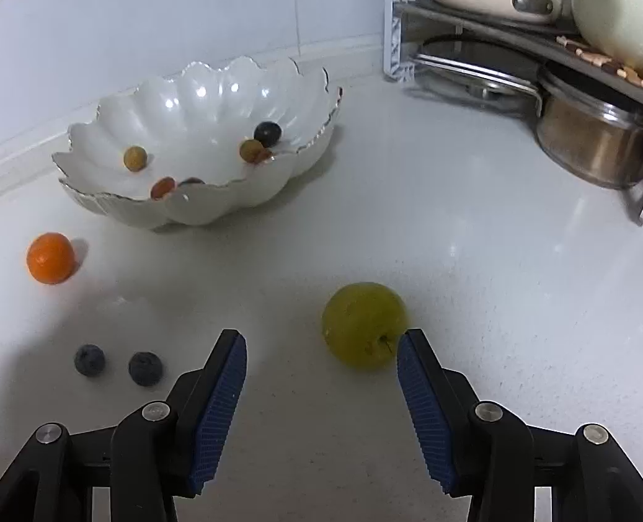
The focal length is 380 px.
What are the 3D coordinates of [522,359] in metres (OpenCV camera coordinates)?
(0.125, 0.063, 0.211)

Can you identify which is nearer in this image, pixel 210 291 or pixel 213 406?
pixel 213 406

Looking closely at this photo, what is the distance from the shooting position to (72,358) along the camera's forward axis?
0.223m

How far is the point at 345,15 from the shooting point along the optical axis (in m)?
0.462

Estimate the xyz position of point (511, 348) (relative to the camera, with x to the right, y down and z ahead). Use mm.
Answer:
(120, 57, 218)

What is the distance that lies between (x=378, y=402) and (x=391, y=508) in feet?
0.203

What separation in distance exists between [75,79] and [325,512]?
0.503 metres

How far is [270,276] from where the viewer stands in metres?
0.270

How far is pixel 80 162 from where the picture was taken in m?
0.313

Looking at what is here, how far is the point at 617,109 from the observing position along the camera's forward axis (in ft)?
0.848

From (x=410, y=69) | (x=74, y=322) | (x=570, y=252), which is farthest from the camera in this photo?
(x=410, y=69)

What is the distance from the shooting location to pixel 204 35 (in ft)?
1.327

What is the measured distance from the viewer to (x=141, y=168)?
363 millimetres

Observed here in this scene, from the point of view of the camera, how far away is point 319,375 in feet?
0.709

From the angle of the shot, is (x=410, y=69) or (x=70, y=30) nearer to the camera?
(x=70, y=30)

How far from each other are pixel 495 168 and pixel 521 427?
13.31 inches

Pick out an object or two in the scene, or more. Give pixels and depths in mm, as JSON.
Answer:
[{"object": "green apple", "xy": [364, 326], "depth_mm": 192}]

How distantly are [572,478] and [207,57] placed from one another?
52.1 centimetres
